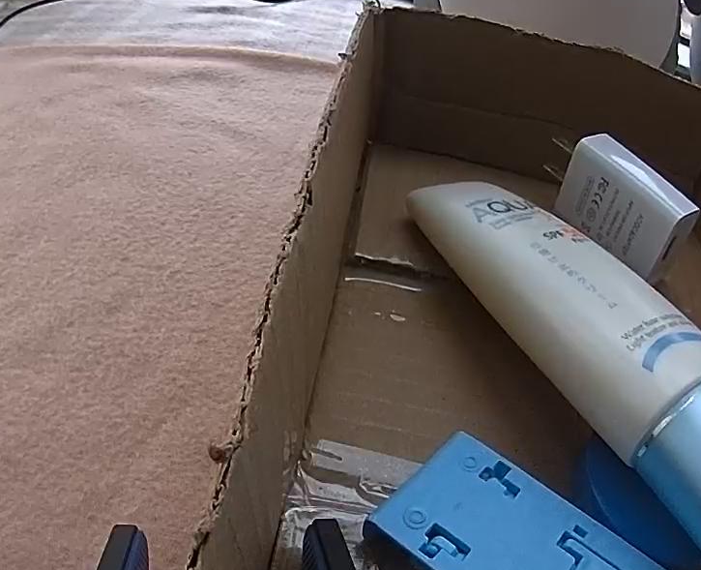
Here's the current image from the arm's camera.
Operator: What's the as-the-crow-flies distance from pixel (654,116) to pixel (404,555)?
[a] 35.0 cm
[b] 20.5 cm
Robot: b
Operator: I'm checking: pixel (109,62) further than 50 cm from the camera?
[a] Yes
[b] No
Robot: b
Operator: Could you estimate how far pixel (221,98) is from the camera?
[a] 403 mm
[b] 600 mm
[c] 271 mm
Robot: c
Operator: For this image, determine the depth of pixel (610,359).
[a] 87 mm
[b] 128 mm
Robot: b
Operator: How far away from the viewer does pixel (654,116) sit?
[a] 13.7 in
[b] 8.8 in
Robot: b
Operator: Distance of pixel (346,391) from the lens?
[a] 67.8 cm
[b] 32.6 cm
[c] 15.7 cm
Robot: c
